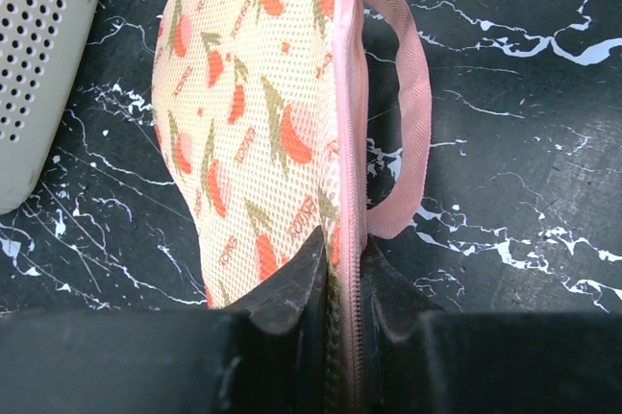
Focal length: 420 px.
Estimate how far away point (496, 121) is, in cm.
26.5
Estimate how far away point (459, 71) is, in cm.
27.4
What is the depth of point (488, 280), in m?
0.26
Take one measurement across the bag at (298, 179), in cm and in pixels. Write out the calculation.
Physical size ~ 15.7 cm
Edges: (174, 179), (423, 179)
Size in the image = 423 - 174 = 249 px
